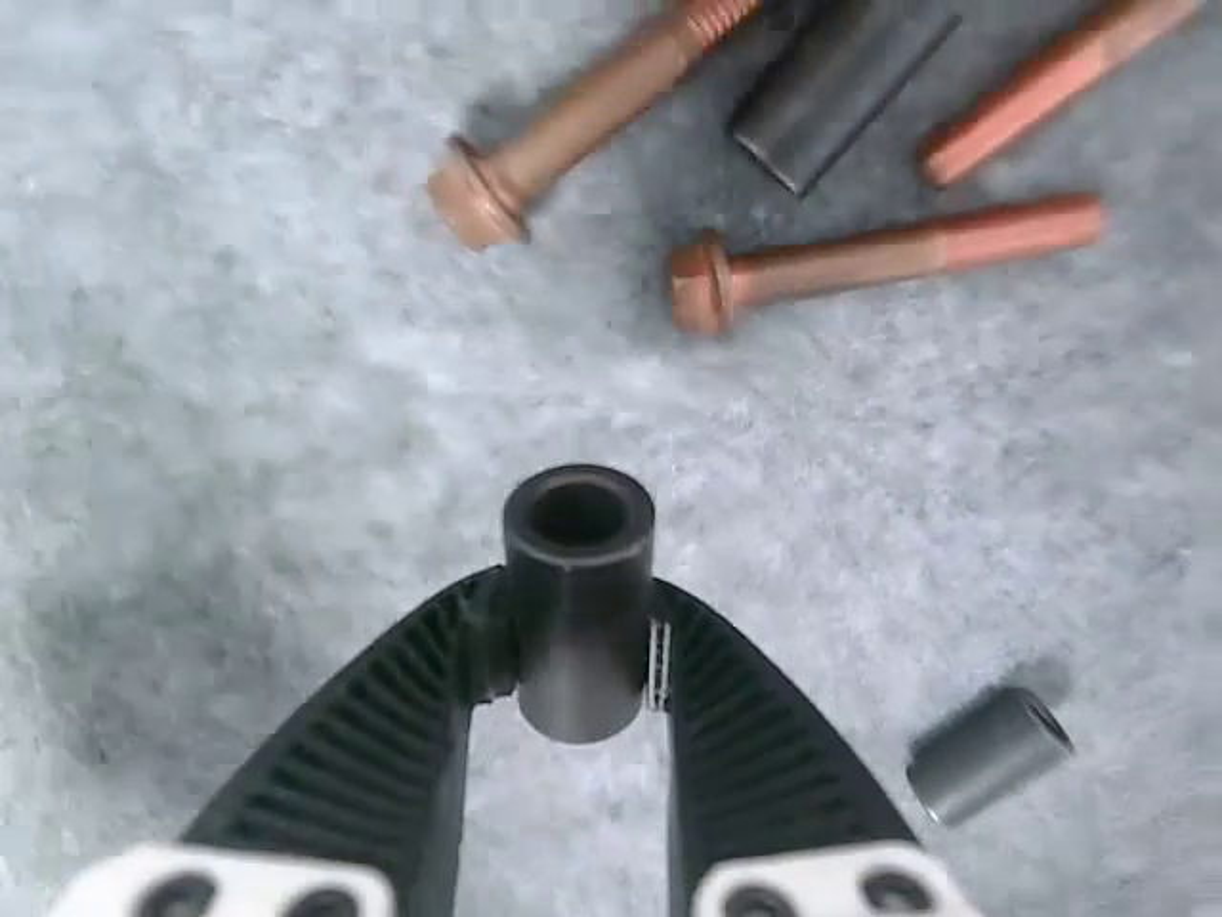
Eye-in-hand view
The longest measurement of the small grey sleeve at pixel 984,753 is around 0.035 meters.
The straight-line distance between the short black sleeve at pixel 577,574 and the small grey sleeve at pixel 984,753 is 0.134 meters.
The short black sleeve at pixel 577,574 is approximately 0.018 meters in width.
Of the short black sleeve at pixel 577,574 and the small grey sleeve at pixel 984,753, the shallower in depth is the short black sleeve.
